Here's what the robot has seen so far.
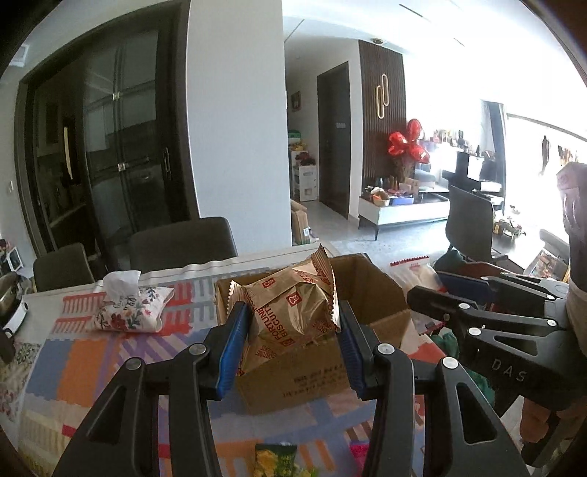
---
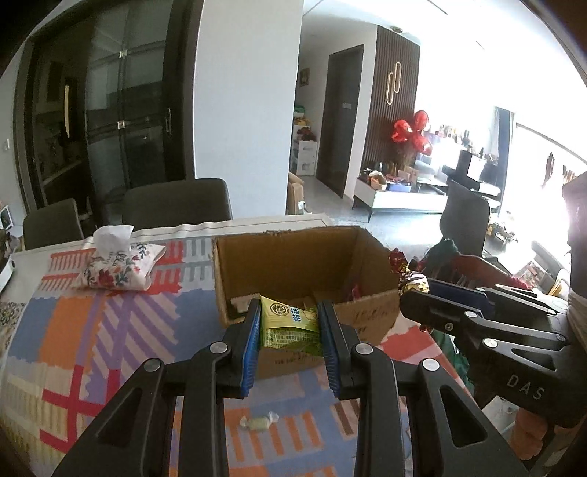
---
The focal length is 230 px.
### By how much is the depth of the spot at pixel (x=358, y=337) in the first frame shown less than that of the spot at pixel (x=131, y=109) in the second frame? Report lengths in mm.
851mm

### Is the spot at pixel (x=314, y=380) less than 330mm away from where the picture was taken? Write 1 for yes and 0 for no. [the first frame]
1

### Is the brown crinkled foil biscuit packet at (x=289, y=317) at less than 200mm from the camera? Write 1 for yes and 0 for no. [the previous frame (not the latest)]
1

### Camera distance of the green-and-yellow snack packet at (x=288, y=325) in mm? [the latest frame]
roughly 108mm

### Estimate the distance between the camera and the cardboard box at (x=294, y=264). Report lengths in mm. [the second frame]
roughly 359mm

